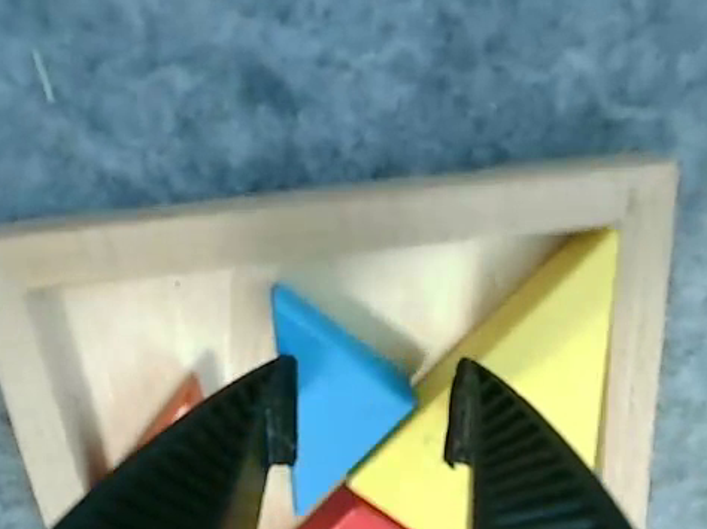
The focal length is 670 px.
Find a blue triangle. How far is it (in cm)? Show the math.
Pixel: (355, 395)
Endpoints: (298, 398), (410, 385)
Apparent size = sqrt((410 - 298)^2 + (398 - 385)^2) = 113 px
Actual size: about 2.1 cm
Distance from the camera = focal length * actual size / apparent size = 670 * 2.1 / 113 = 12.5 cm
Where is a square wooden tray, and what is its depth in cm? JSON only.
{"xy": [100, 309], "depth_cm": 12.2}
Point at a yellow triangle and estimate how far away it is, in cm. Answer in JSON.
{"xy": [545, 339], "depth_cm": 12.2}
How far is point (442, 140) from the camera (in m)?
0.116
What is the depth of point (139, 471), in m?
0.092
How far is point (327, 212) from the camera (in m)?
0.111
